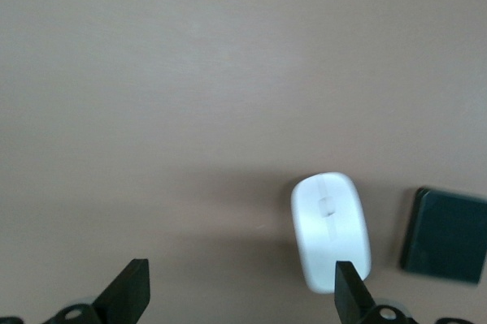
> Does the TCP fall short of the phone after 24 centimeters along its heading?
no
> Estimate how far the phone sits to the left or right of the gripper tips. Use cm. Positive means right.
+18.3
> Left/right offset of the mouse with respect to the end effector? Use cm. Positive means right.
+6.9
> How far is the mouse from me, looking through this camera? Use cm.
27.6
